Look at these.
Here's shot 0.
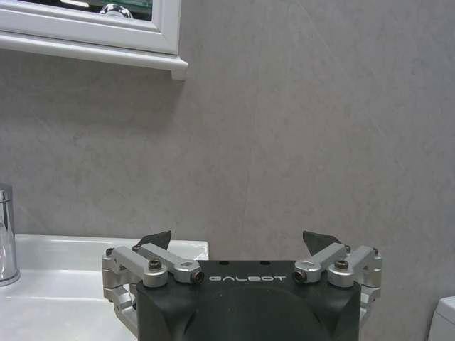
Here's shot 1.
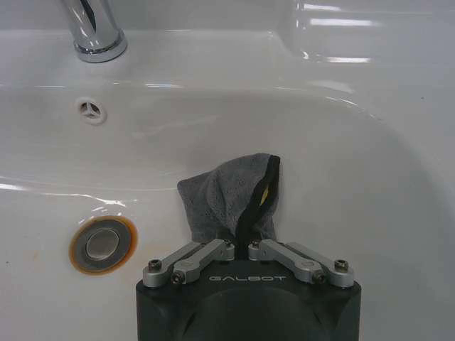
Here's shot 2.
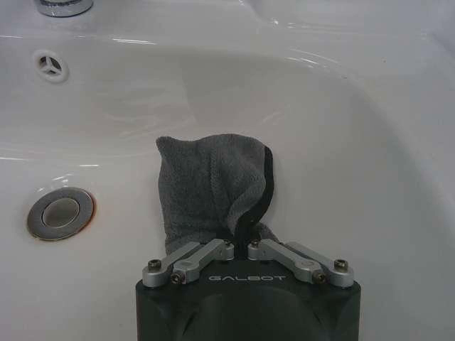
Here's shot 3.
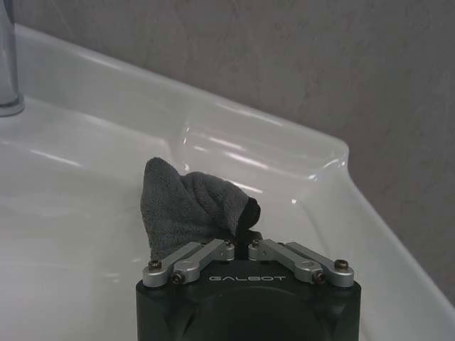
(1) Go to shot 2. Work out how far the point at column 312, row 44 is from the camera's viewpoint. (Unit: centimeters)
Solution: approx. 23.6 centimeters
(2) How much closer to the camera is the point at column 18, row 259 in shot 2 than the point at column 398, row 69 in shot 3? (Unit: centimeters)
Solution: 8.7 centimeters
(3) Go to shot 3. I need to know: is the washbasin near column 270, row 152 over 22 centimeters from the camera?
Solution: yes
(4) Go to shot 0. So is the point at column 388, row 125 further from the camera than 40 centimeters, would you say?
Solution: yes
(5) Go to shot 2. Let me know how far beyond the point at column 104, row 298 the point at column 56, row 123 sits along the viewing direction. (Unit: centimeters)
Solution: approx. 5.3 centimeters
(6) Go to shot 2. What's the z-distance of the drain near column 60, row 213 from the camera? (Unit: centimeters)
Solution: approx. 28.8 centimeters
